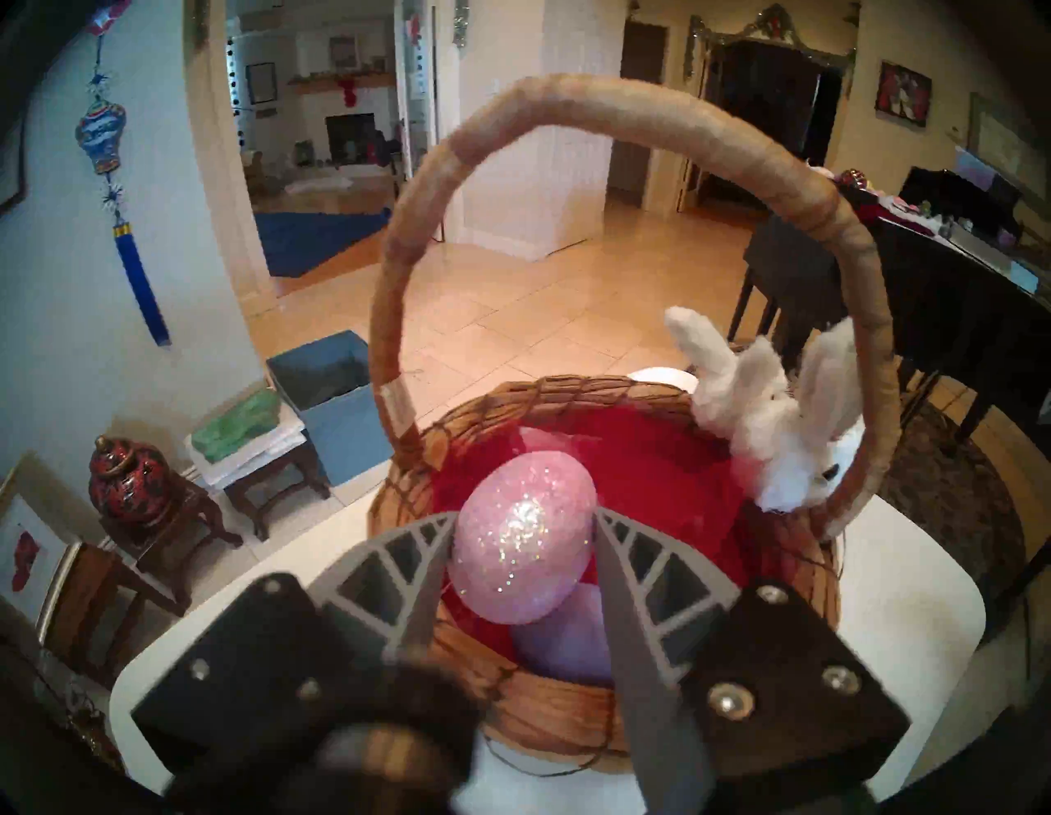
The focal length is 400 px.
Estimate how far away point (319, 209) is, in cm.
418.5
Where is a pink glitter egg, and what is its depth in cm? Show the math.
Location: (523, 535)
Edge pixels: (506, 624), (543, 450)
Size in pixels = √((543 - 506)² + (624 - 450)²) = 178 px
Real size ≈ 5.4 cm
Distance = focal length × real size / size in pixels = 400 × 5.4 / 178 = 12.1 cm
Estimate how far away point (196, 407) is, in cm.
108.1
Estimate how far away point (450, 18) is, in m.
2.264
